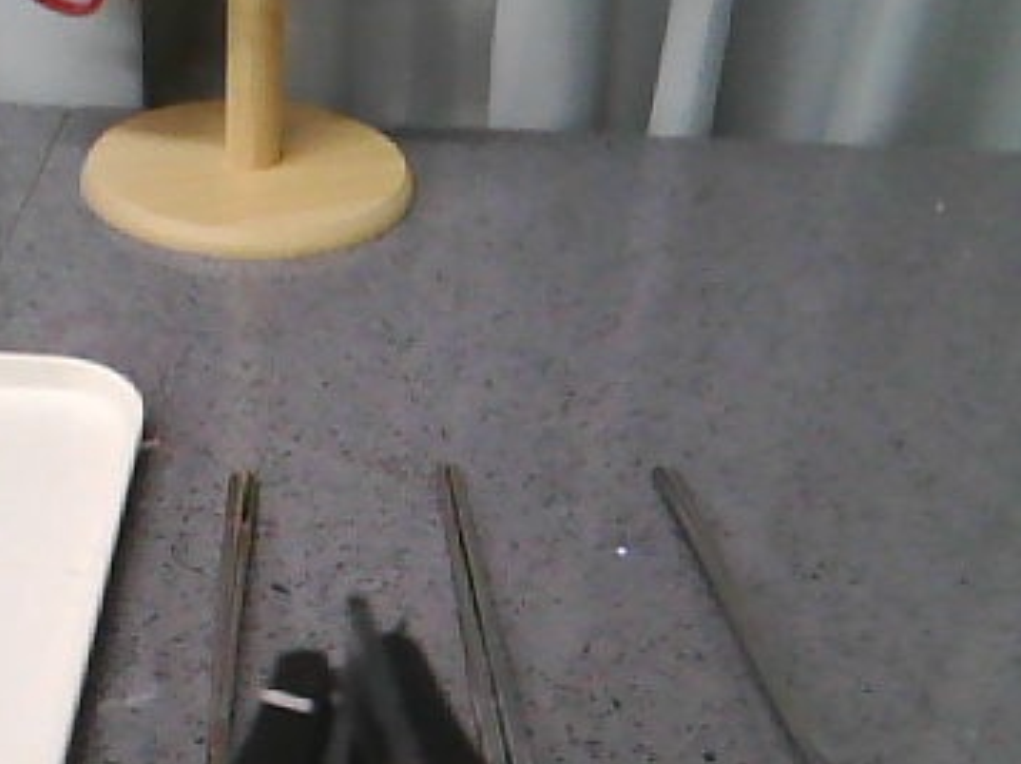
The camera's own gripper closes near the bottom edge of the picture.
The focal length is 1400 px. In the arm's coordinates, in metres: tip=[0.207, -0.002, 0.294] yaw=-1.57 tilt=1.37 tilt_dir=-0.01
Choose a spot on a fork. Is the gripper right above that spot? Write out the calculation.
Fork: pixel (229, 605)
Going straight down, the gripper lands: below the image
Offset right in the image ≈ -0.032 m
Offset up in the image ≈ 0.221 m
Image right, in the arm's axes = (cos(yaw), sin(yaw)) = (cos(-1.57), sin(-1.57)) = (0.001, -1.000)
Image up, in the arm's axes = (-sin(yaw), cos(yaw)) = (1.000, 0.001)
Move = offset right × image right + offset up × image up = -0.032 × (0.001, -1.000) + 0.221 × (1.000, 0.001) = (0.221, 0.032) m
New position = tip + move = (0.207, -0.002) + (0.221, 0.032) = (0.428, 0.030) m
Distance to move = √(0.221² + 0.032²) = 0.223 m
Lined up (within 0.02 m)? 0.223 ≥ 0.02, so no
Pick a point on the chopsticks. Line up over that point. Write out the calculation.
Chopsticks: pixel (477, 611)
Going straight down, the gripper lands: below the image
Offset right in the image ≈ 0.039 m
Offset up in the image ≈ 0.221 m
Image right, in the arm's axes = (cos(yaw), sin(yaw)) = (cos(-1.57), sin(-1.57)) = (0.001, -1.000)
Image up, in the arm's axes = (-sin(yaw), cos(yaw)) = (1.000, 0.001)
Move = offset right × image right + offset up × image up = 0.039 × (0.001, -1.000) + 0.221 × (1.000, 0.001) = (0.221, -0.039) m
New position = tip + move = (0.207, -0.002) + (0.221, -0.039) = (0.428, -0.041) m
Distance to move = √(0.221² + (-0.039)²) = 0.224 m
Lined up before moving (within 0.02 m)? 0.224 ≥ 0.02, so no
